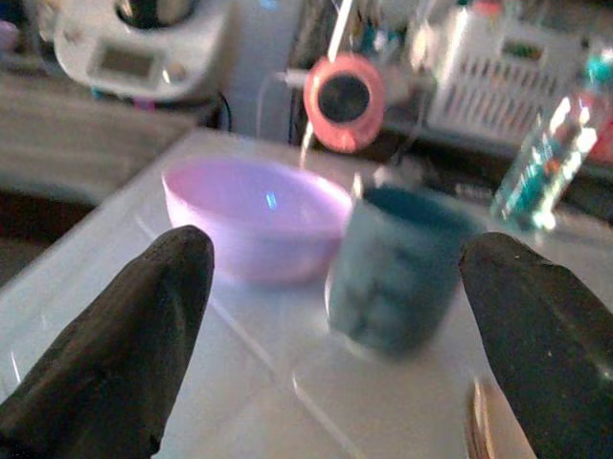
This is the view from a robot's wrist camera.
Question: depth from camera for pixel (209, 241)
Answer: 9.5 cm

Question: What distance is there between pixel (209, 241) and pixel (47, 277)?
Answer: 19.5 cm

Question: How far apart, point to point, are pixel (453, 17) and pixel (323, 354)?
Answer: 64.2 cm

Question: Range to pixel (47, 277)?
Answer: 23.5 cm

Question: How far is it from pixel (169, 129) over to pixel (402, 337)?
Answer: 50.7 cm

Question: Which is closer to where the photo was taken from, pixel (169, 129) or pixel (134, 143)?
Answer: Pixel (134, 143)

